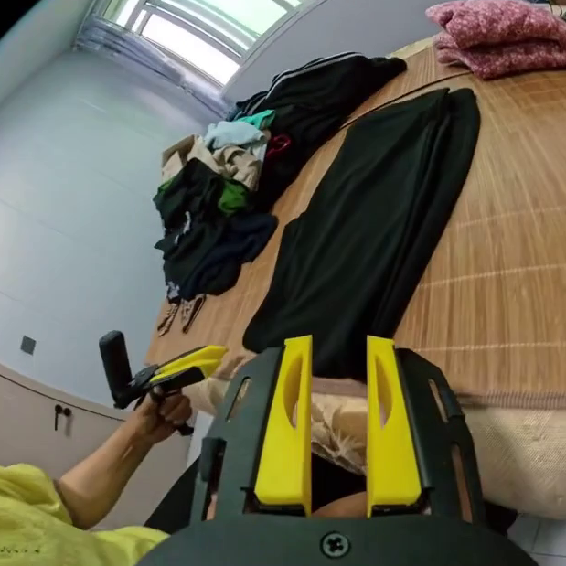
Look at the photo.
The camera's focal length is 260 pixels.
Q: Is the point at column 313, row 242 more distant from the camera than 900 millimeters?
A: nope
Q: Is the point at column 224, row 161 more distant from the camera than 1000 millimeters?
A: nope
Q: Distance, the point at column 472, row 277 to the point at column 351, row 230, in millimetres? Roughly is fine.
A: 201 millimeters
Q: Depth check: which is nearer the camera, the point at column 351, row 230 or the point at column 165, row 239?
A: the point at column 351, row 230
